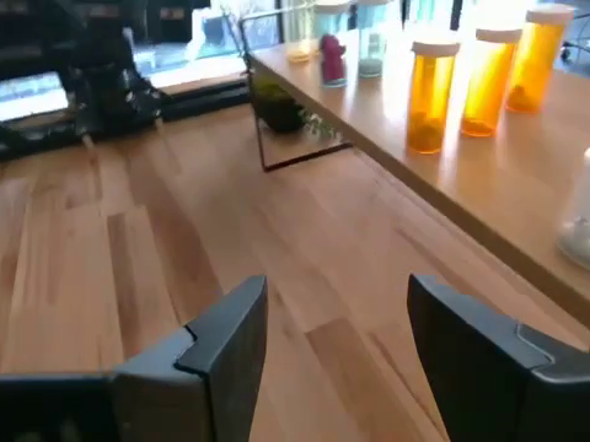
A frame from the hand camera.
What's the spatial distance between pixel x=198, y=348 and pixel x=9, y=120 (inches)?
About 31.8 inches.
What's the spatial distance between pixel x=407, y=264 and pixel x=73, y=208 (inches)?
About 15.2 inches.
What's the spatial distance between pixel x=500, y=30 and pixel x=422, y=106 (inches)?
About 2.1 inches.
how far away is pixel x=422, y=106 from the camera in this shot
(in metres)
About 0.214 metres.
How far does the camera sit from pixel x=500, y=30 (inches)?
About 7.9 inches.
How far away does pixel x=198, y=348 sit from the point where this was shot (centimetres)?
About 6.6 centimetres.
